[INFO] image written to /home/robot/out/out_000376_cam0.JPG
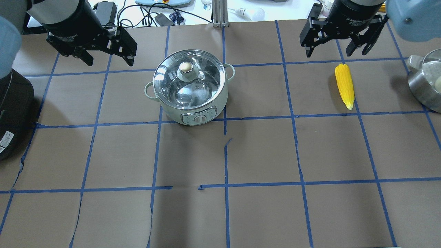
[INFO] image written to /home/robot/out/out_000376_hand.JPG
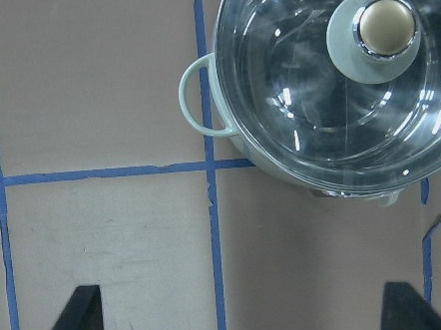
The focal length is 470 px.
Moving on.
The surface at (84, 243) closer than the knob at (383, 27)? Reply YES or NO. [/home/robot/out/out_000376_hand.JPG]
NO
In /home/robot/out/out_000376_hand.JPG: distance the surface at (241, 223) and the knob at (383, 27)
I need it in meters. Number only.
0.271
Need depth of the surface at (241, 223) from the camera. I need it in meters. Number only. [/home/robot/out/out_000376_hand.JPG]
0.523
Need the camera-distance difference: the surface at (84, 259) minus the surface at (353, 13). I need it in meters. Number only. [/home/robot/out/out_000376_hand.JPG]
0.186
